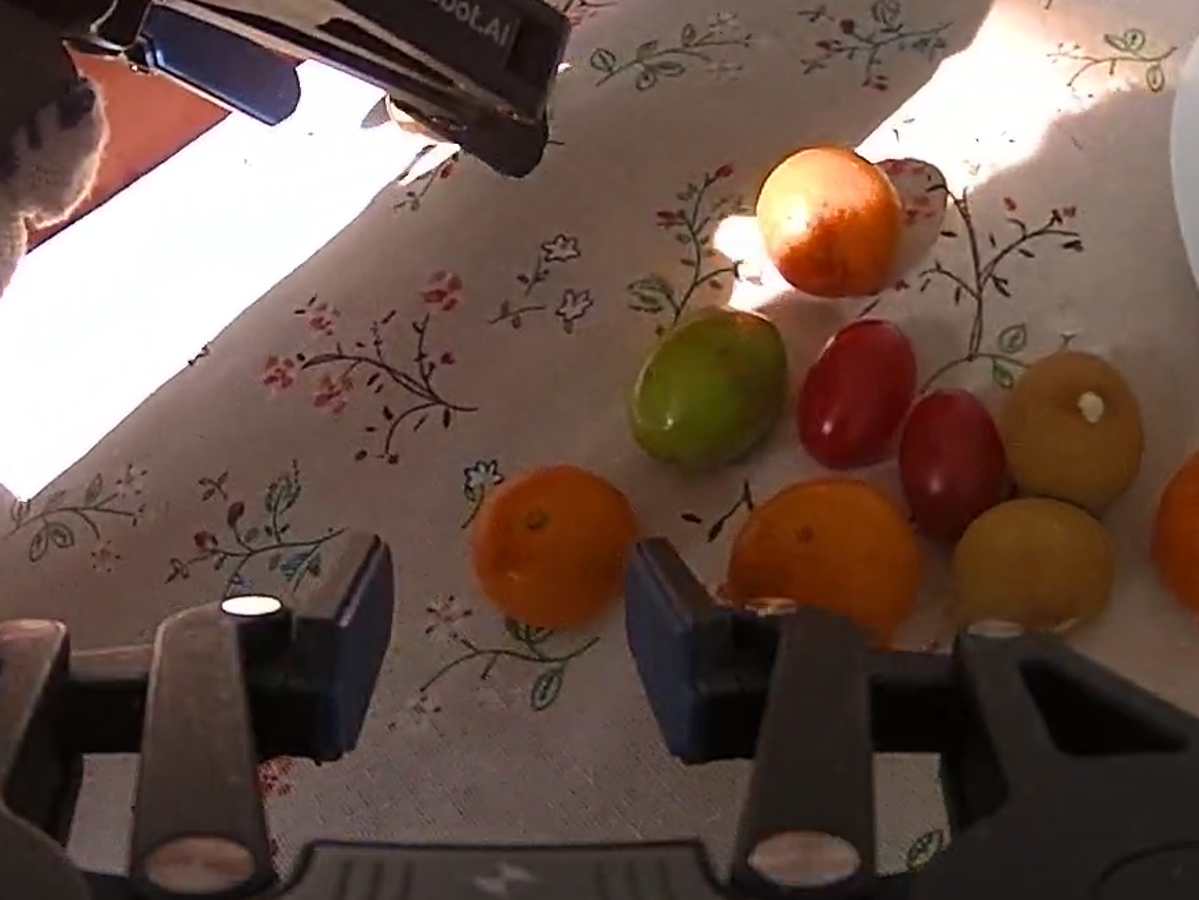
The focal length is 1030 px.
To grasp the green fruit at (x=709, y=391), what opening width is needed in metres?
0.030 m
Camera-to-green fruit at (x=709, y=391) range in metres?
0.191 m
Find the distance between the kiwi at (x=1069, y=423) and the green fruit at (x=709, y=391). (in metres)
0.068 m
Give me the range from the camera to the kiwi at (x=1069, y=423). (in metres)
0.156 m
